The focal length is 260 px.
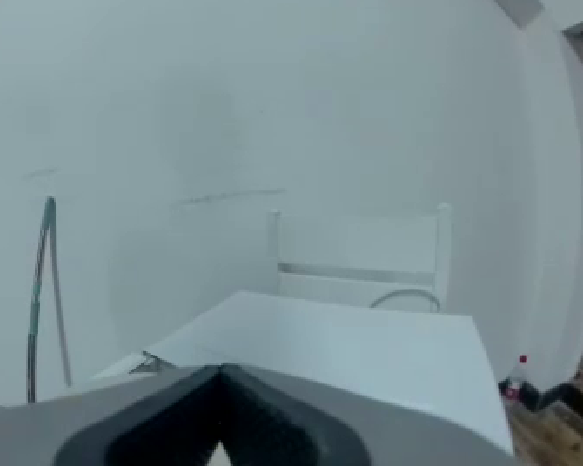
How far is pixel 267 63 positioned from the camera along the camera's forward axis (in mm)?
616

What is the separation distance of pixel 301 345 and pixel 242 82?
0.615 meters

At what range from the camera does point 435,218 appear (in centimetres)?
45.7

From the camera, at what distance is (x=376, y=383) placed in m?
0.286

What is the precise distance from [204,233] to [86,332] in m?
0.515

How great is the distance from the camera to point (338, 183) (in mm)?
692

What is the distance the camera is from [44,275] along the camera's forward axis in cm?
57.3

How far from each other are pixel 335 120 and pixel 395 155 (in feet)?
0.630

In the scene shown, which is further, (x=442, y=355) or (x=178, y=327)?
(x=178, y=327)

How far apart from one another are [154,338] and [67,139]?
2.113 feet

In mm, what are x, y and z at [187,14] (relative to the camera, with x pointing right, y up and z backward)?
(-251, 608, -556)

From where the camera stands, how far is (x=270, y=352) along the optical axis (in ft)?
1.158

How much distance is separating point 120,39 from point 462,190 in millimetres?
1083

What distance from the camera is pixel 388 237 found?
1.619 feet

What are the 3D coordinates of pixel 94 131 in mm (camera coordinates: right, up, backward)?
(-522, 287, -555)

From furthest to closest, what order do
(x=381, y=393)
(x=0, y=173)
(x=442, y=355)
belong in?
(x=0, y=173)
(x=442, y=355)
(x=381, y=393)

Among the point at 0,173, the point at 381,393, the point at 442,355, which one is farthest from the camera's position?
the point at 0,173

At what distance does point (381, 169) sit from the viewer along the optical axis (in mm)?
708

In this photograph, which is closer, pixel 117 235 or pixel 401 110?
pixel 117 235

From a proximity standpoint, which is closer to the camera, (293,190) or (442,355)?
(442,355)

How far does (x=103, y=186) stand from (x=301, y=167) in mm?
538

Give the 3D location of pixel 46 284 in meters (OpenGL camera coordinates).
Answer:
(-0.747, -0.168, -0.578)

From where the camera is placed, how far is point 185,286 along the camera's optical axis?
2.165 ft
